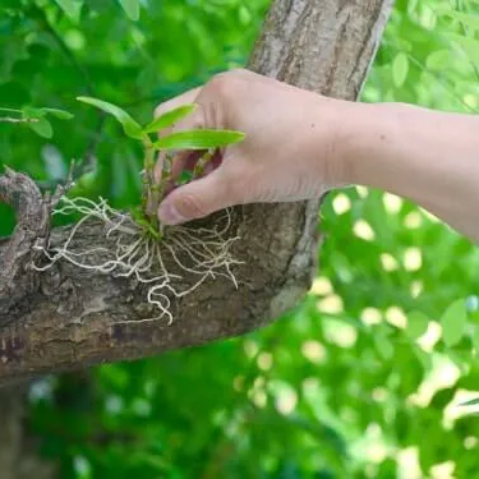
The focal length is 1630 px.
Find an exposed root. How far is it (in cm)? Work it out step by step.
Position in the image: (147, 253)
Edges: (45, 250), (231, 273)
Size in pixels = √((231 - 45)² + (273 - 250)²) = 187 px
True size ≈ 12.6 cm
Depth = focal length · true size / size in pixels = 1630 · 12.6 / 187 = 109.8 cm
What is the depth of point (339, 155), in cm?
98.9
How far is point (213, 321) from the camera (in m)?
1.117
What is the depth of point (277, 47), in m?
1.099
